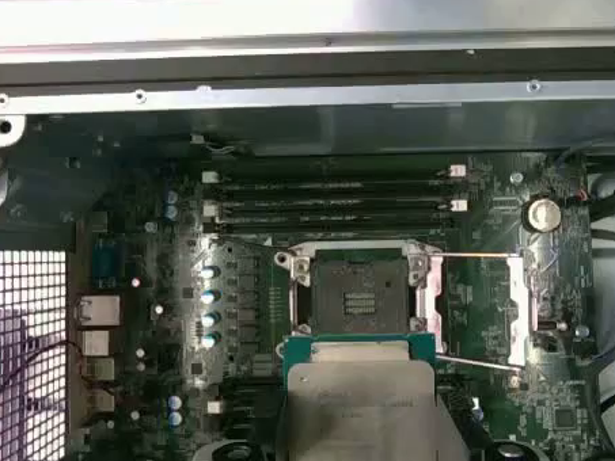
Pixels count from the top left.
the way the cpu cover at column 516, row 311 has to move sideways to be horizontally centred in the shot: left.
Vertical direction in the photo, the coin cell battery to the cpu cover at column 516, row 311: down.
